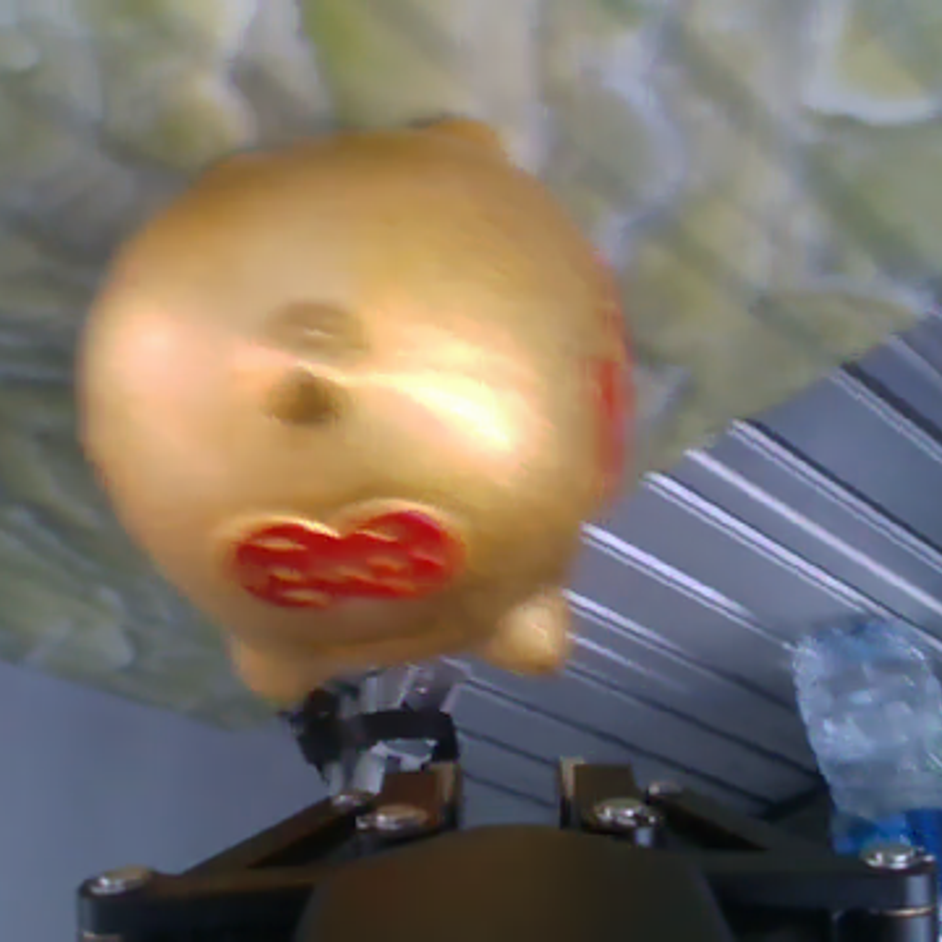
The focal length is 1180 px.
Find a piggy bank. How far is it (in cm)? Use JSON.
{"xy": [351, 383], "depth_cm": 24.0}
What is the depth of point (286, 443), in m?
0.244
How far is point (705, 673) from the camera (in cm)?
55.7
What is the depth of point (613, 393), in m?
0.291
